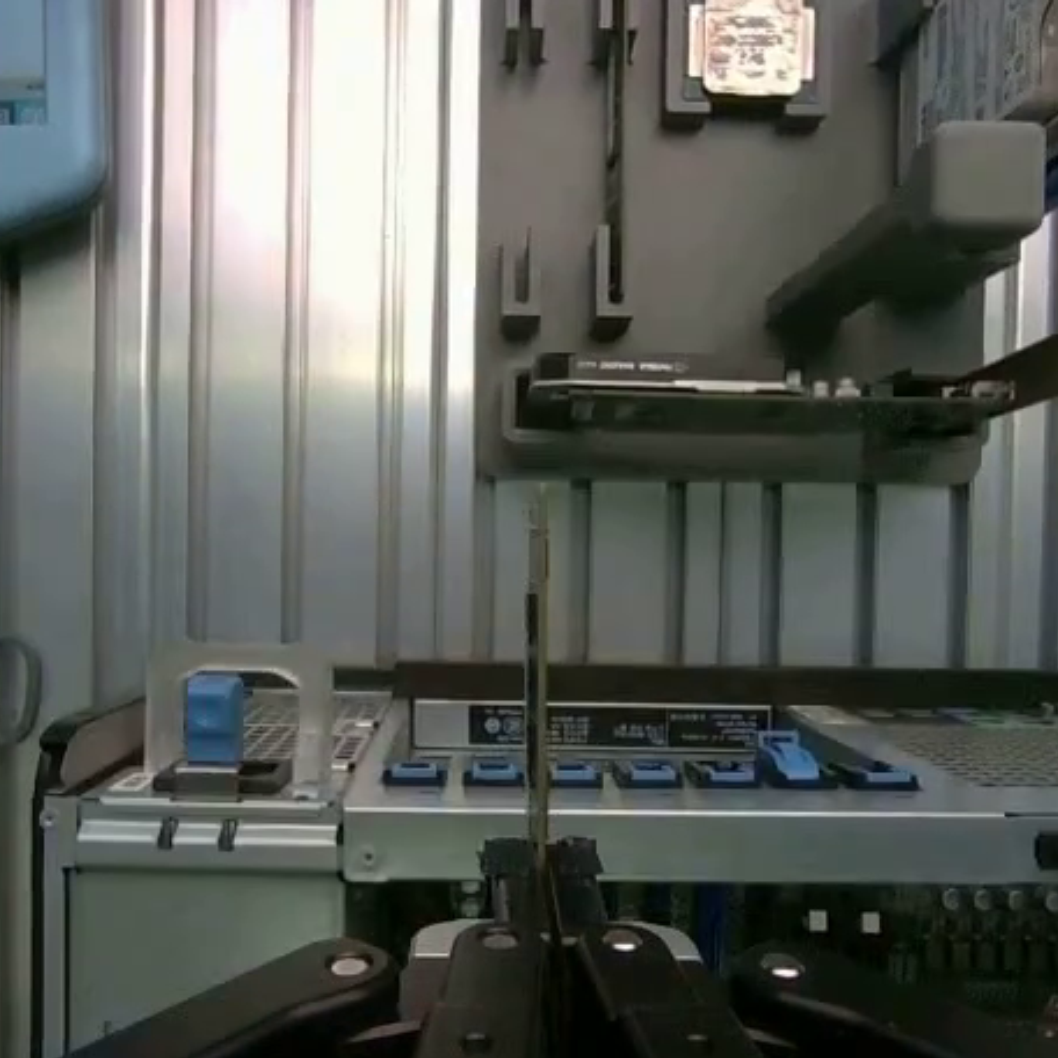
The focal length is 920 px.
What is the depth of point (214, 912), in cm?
21.6
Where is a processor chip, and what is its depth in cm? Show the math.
Pixel: (755, 40)
Edge pixels: (701, 48), (813, 48)
Size in pixels = 813 − 701 = 112 px
Real size ≈ 4.4 cm
Distance from the camera = focal length × real size / size in pixels = 920 × 4.4 / 112 = 36.1 cm
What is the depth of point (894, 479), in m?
0.377
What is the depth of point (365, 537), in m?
0.378
